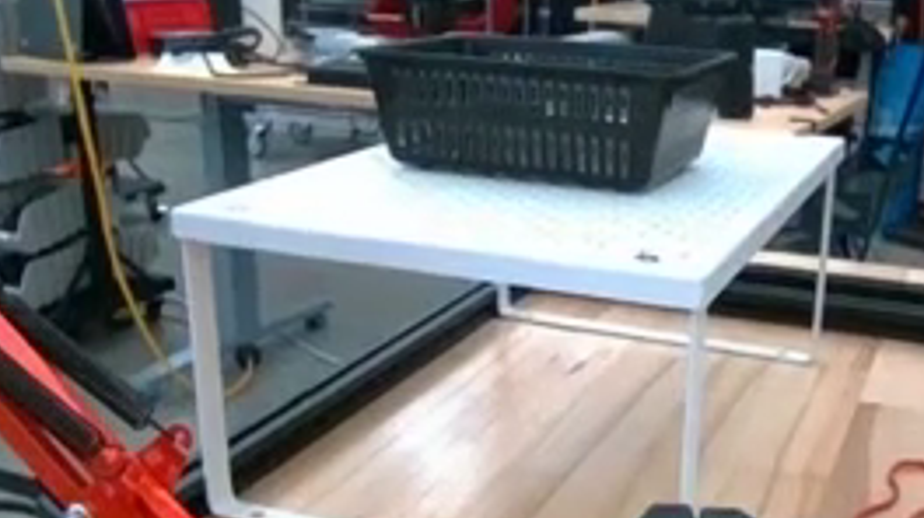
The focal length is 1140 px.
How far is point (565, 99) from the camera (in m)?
0.489
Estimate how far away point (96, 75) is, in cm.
230.9
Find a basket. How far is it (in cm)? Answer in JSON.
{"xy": [575, 113], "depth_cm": 49.0}
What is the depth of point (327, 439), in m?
0.576
